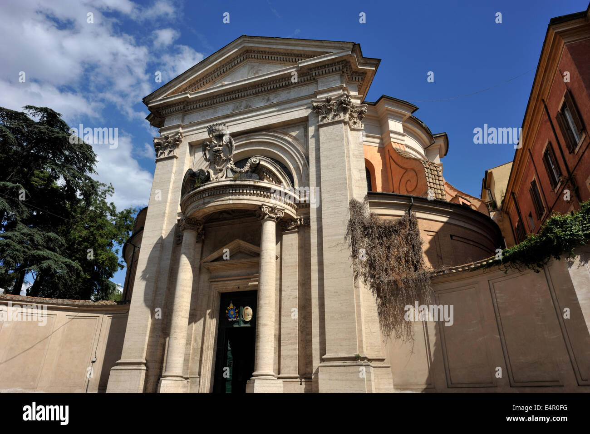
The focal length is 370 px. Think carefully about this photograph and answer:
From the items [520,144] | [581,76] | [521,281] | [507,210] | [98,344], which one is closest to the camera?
[521,281]

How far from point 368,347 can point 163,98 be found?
14.7 m

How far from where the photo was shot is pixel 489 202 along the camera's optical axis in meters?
25.6

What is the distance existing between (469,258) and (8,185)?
24.8 m

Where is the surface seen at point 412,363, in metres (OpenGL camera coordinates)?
(3.51, -4.37, -11.12)

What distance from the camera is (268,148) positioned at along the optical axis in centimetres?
1580

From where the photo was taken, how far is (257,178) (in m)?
14.4

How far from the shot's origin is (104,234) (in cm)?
2748

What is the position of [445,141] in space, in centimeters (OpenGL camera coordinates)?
(961, 480, -2369)

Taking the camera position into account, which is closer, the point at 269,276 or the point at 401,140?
the point at 269,276

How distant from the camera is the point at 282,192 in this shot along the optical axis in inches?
522

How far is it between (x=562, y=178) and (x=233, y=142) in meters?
13.0

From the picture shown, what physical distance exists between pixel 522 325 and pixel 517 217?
51.4 feet

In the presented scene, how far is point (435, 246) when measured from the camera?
1477 cm

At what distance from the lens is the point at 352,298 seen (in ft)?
37.7

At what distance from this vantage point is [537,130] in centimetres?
1670

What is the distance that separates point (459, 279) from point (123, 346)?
1187cm

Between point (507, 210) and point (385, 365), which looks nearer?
point (385, 365)

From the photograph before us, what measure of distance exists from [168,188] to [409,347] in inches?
456

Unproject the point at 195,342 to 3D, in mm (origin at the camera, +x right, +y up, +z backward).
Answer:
(-3571, -4528, -13391)

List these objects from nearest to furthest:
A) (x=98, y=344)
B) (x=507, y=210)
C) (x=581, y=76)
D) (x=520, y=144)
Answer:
1. (x=581, y=76)
2. (x=98, y=344)
3. (x=520, y=144)
4. (x=507, y=210)

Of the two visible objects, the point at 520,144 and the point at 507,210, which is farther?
the point at 507,210

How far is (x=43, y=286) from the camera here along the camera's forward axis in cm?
2405
